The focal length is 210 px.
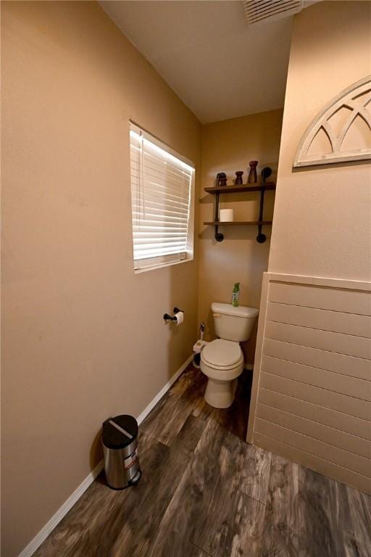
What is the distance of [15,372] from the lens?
791 mm

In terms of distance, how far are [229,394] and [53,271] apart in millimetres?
1587

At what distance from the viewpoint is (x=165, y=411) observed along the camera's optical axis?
1677 mm

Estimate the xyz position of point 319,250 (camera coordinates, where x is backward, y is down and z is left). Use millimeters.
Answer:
(-1088, -146, -704)

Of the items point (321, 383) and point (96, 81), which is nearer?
point (96, 81)

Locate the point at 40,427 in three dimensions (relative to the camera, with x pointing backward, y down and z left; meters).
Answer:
(-0.90, 0.64, 0.63)

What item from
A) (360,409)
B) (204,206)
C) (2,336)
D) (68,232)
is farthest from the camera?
(204,206)

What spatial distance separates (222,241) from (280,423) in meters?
1.53

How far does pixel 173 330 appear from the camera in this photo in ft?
6.21

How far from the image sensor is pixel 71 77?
2.90 feet

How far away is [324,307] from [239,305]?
0.99 meters

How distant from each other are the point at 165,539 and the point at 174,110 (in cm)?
260

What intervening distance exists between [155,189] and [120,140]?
41 centimetres

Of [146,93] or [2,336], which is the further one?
[146,93]

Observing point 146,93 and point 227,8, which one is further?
point 146,93

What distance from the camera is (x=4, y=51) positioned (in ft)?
2.23

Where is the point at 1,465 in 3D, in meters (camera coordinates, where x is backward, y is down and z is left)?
(-0.78, 0.70, 0.69)

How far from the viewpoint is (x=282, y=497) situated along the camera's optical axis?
1137 millimetres

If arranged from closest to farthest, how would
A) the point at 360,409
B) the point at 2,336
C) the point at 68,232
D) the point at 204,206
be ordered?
the point at 2,336, the point at 68,232, the point at 360,409, the point at 204,206

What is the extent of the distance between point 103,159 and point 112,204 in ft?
0.72

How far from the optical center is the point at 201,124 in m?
2.03

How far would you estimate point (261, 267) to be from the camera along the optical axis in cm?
198

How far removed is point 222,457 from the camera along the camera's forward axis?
134 centimetres
